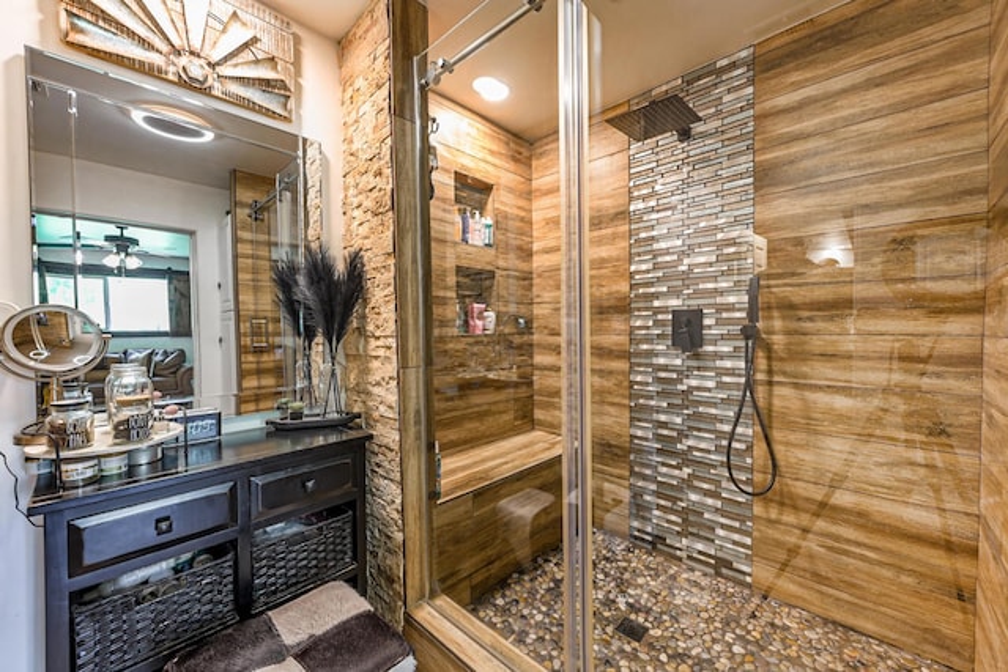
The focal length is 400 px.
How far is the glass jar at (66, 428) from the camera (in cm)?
103.9
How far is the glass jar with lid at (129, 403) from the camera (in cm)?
116.1
